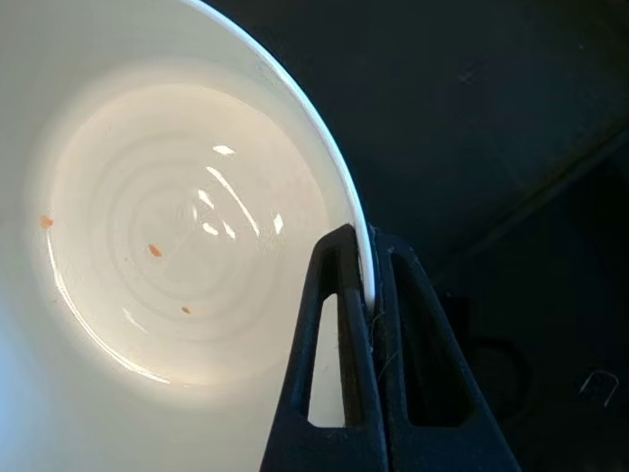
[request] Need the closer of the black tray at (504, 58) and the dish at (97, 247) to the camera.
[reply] the dish
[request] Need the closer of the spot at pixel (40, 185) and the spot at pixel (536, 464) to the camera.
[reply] the spot at pixel (40, 185)
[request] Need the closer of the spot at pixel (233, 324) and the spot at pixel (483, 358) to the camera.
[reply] the spot at pixel (233, 324)
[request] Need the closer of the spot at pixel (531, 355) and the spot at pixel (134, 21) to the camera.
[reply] the spot at pixel (134, 21)
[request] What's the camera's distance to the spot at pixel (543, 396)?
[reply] approximately 0.239 m
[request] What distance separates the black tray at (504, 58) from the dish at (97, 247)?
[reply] approximately 0.180 m
